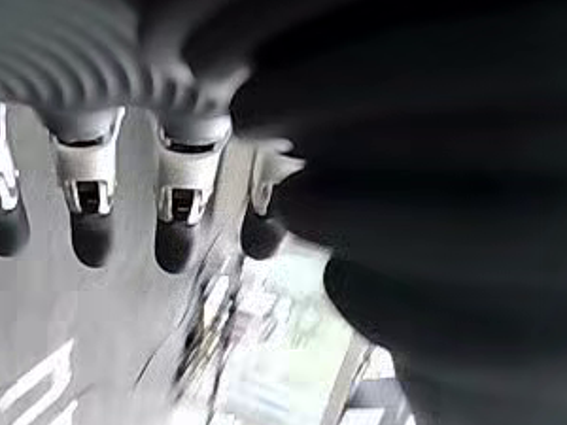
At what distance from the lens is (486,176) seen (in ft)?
0.192

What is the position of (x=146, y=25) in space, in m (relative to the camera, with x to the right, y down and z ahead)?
(-0.016, -0.022, 0.073)

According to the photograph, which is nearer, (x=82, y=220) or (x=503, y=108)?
(x=503, y=108)

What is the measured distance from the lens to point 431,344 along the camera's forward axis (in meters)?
0.072

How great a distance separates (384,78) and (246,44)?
17mm

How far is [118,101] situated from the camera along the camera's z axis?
0.096 meters

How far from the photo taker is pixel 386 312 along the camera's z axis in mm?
76

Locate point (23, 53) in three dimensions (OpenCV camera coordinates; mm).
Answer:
(-36, -22, 82)

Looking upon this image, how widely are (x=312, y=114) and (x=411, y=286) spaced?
0.074 ft

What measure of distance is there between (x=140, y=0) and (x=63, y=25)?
0.014 m

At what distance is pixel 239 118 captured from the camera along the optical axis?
8.1 cm

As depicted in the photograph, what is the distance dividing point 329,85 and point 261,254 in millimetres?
112

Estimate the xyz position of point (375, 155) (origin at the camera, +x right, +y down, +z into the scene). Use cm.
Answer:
(0.9, -0.5, 6.5)

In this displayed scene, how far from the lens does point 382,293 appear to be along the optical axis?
75 mm

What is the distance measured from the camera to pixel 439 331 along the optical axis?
71 mm

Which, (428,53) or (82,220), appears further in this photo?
(82,220)

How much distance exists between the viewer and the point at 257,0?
0.061m

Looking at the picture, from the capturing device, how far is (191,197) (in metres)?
0.173

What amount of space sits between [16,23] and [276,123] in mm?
36

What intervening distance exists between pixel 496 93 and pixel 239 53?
2.9 cm
